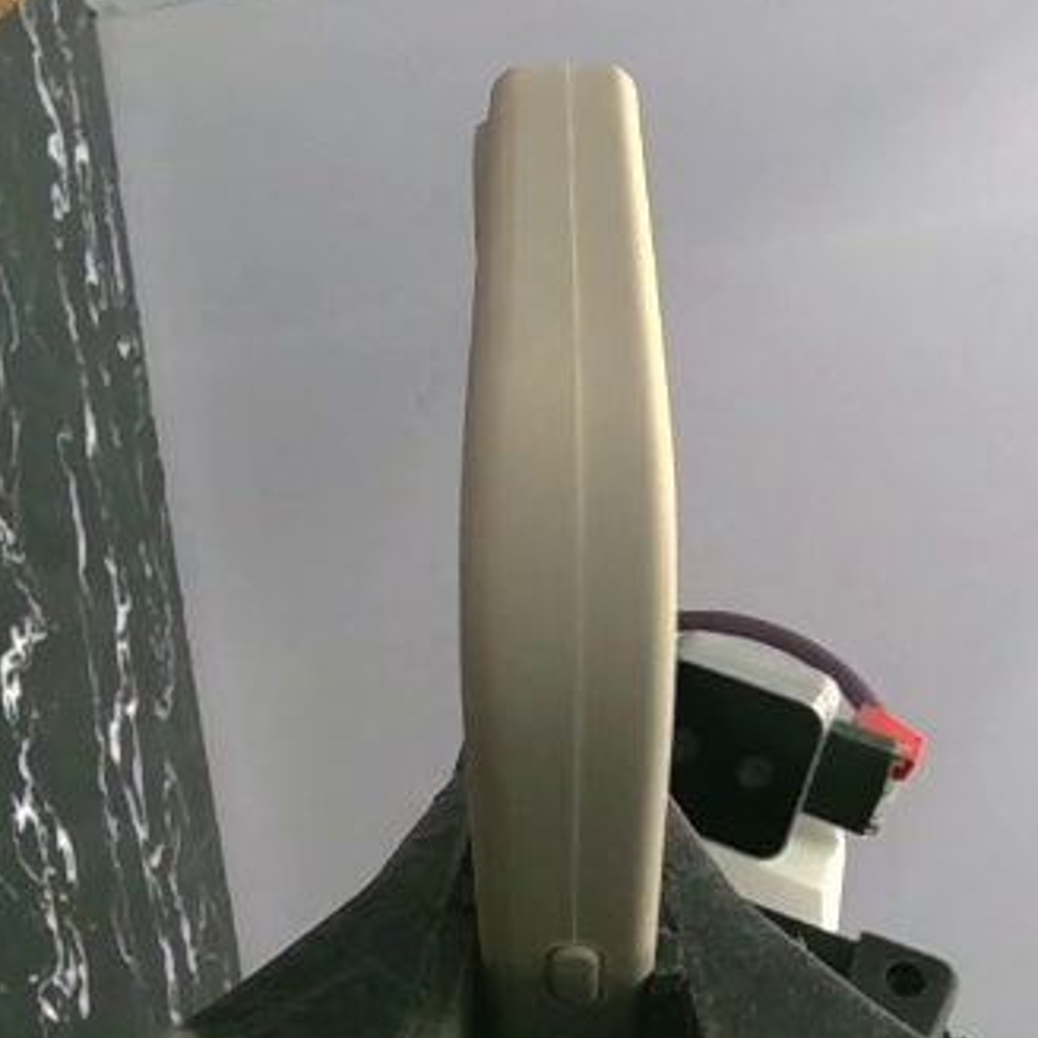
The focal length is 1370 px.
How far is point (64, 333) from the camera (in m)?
0.673
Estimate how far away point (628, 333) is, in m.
0.085
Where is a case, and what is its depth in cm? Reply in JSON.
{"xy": [568, 514], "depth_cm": 7.8}
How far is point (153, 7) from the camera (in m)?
0.866
